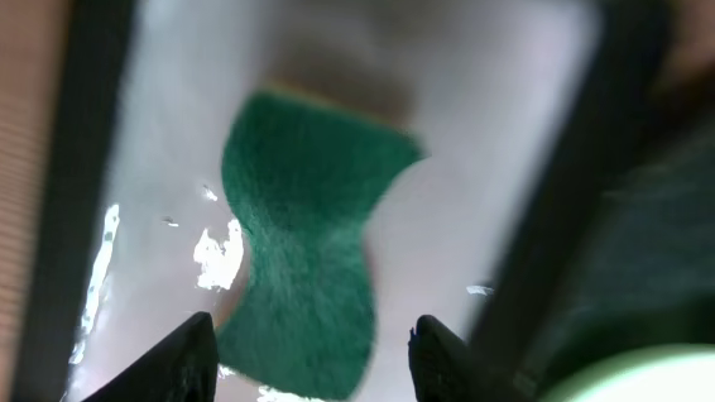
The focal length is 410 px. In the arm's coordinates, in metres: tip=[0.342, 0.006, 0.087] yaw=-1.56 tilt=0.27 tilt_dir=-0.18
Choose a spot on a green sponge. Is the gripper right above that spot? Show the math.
Green sponge: at (315, 159)
Spot straight below the gripper: (302, 251)
Error right in the image ≈ 0.004 m
Error up in the image ≈ 0.034 m
Image right, in the arm's axes = (cos(yaw), sin(yaw)) = (cos(-1.56), sin(-1.56)) = (0.011, -1.000)
Image up, in the arm's axes = (-sin(yaw), cos(yaw)) = (1.000, 0.011)
Move = error right * image right + error up * image up = 0.004 * (0.011, -1.000) + 0.034 * (1.000, 0.011) = (0.034, -0.004) m
Target = tip + move = (0.342, 0.006) + (0.034, -0.004) = (0.376, 0.002) m
Distance to move = sqrt(0.034^2 + (-0.004)^2) = 0.034 m
Lined up (within 0.02 m)? 0.034 >= 0.02, so no
